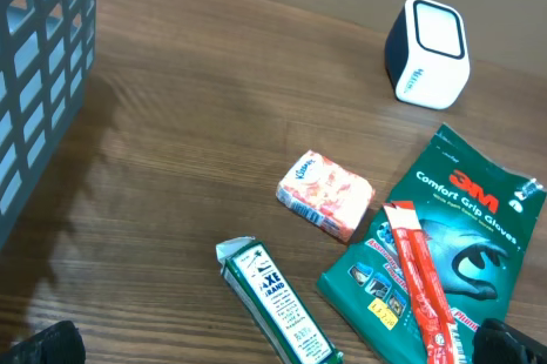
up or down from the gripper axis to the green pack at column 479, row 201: Down.
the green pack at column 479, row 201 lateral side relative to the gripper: Right.
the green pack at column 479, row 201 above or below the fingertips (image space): Above.
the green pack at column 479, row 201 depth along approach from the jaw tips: 27.7 cm.
